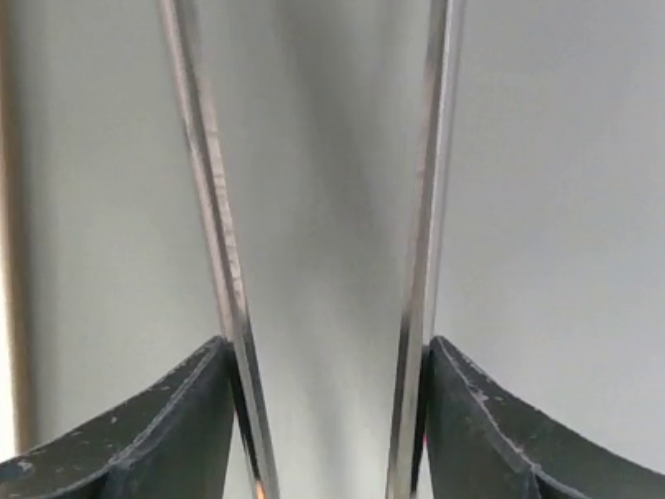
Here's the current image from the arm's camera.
Prompt: The point at 188,468 further away than the point at 623,437? Answer yes or no.
Response: No.

Prompt: Estimate the distance between the camera and the point at 641,104. (Unit: cm) Leave out the unit.
Response: 15.8

Prompt: Report the depth value at the point at 445,300. (Unit: cm) Leave out the unit.
Response: 17.5

